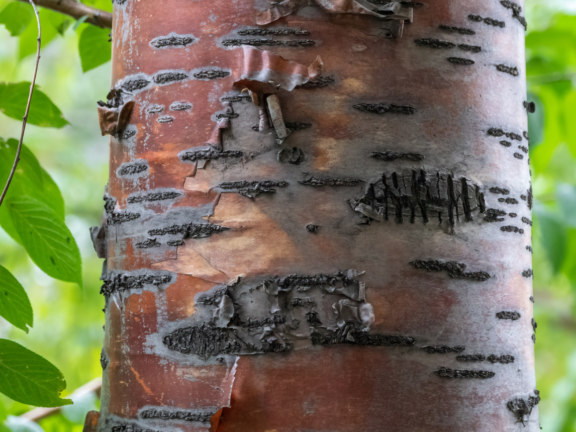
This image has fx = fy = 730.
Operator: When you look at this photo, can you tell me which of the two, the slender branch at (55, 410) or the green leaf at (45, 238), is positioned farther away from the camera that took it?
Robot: the slender branch
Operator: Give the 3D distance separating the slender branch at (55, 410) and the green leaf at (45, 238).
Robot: 196 mm
